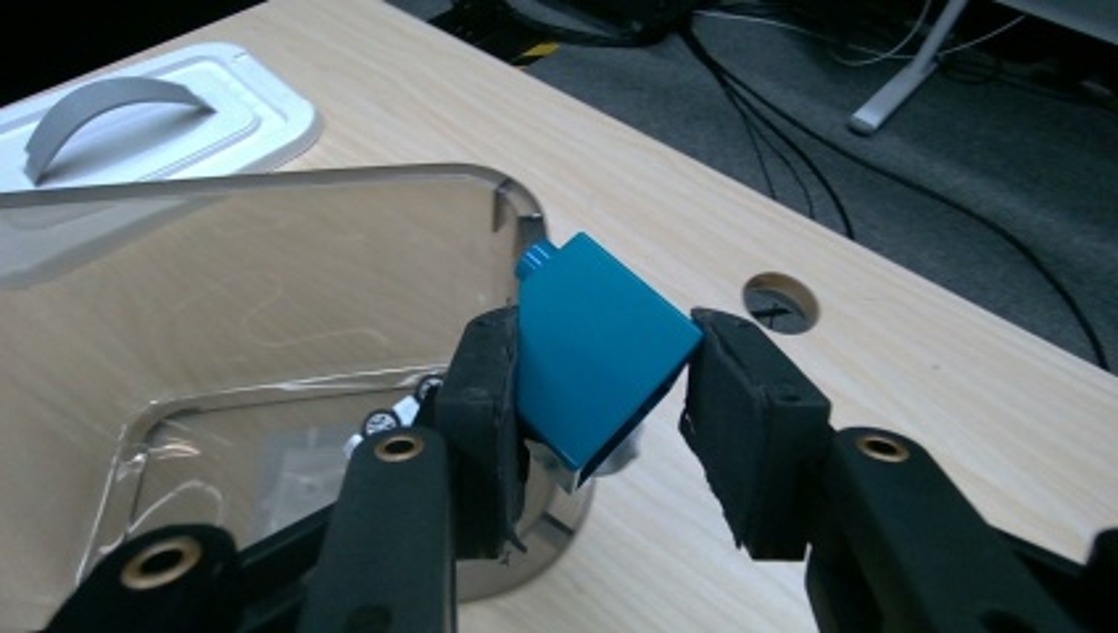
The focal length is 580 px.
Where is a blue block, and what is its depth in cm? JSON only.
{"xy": [607, 341], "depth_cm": 9.4}
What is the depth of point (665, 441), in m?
0.309
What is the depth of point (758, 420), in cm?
7.4
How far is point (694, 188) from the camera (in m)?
0.429
